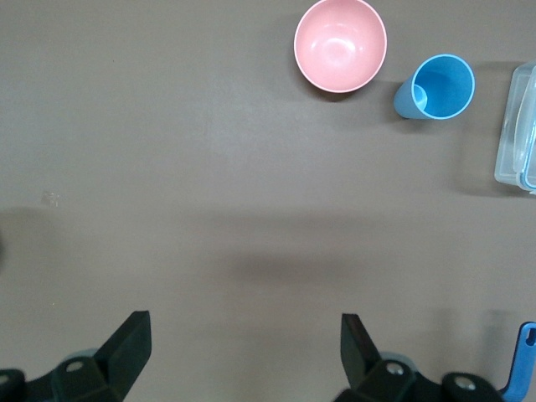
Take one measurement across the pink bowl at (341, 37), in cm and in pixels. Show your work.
Actual size ≈ 13.6 cm
Edges: (294, 46), (386, 46)
Apparent size = 386 - 294 = 92 px
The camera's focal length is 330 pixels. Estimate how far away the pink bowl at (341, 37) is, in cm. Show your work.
Distance from the camera = focal length * actual size / apparent size = 330 * 13.6 / 92 = 48.8 cm
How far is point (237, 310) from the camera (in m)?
0.59
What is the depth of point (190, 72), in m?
0.53
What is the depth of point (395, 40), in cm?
52.2
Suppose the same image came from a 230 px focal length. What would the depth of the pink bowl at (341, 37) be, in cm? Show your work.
Distance from the camera = focal length * actual size / apparent size = 230 * 13.6 / 92 = 34.0 cm
